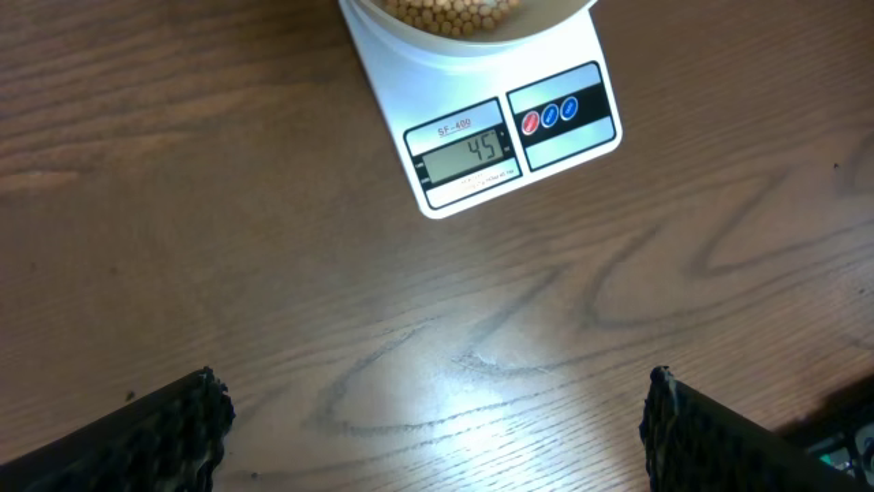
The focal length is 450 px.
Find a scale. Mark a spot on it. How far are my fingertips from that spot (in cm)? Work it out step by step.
Where the fingertips would meet: at (437, 403), depth ≈ 9.5 cm
Scale: at (501, 116), depth ≈ 29.2 cm
Ahead = object depth − fingertip depth = 29.2 − 9.5 = 19.7 cm
Right of the fingertips ≈ 4.0 cm
Down from the fingertips ≈ -11.8 cm
Straight-line distance = √(ahead² + right² + down²) = √(19.7² + 4.0² + (-11.8)²) = 23.3 cm
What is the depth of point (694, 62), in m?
0.32
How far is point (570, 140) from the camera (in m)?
0.30
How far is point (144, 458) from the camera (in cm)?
7.2
